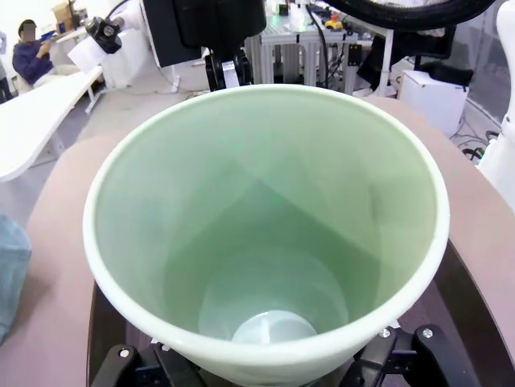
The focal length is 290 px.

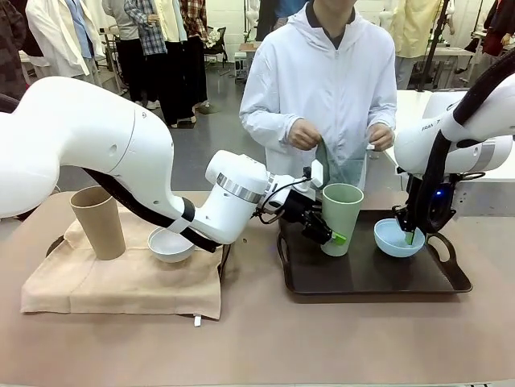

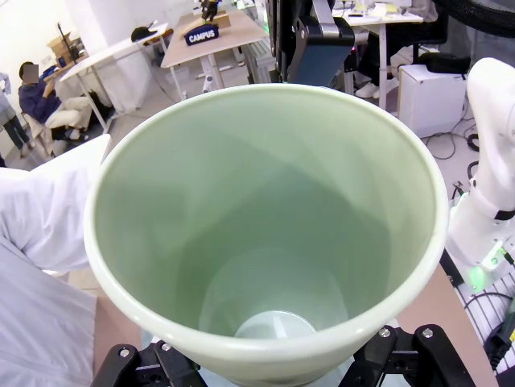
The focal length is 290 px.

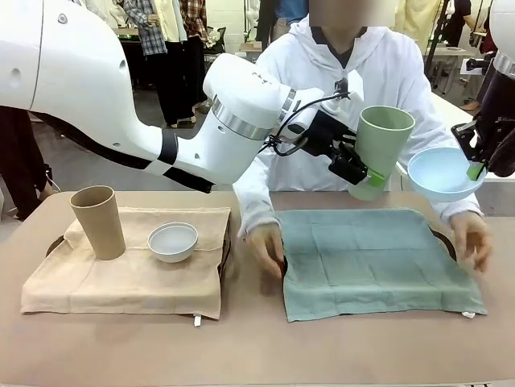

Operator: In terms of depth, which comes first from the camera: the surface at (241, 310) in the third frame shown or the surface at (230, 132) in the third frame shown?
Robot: The surface at (230, 132) in the third frame shown
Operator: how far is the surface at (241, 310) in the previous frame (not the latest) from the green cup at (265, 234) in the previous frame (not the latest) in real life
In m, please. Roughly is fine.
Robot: 0.05 m
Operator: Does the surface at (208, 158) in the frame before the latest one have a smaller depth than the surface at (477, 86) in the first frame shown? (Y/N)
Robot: Y
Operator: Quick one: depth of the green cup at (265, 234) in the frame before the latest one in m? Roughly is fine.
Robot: 0.14 m
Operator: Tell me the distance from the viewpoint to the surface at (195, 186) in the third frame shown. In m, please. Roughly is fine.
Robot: 0.12 m
